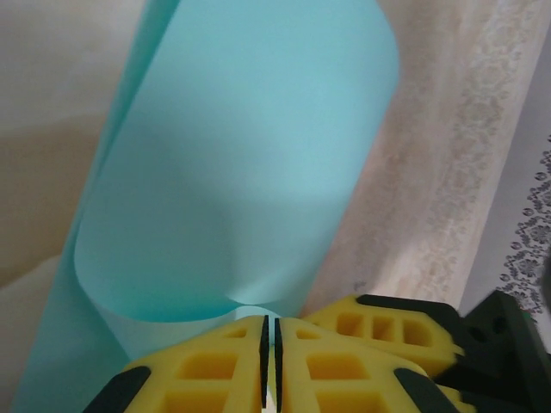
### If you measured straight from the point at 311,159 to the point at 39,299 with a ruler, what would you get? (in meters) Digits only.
0.085

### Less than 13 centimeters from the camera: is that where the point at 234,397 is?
Yes

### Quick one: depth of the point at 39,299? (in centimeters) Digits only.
6.3

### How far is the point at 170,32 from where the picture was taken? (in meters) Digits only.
0.067

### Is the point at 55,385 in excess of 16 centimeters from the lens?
No

